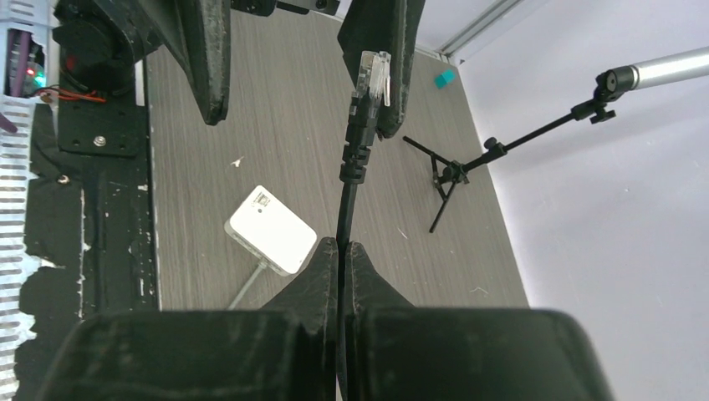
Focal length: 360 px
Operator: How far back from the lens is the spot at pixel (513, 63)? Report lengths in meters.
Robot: 0.830 m
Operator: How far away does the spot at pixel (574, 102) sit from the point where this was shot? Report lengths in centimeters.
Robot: 72.8 cm
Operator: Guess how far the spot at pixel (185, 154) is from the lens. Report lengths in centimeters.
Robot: 43.4 cm
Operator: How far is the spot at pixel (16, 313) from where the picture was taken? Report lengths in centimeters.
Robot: 30.3 cm
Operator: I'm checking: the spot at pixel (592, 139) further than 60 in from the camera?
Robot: no
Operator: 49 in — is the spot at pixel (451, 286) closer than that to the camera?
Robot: yes
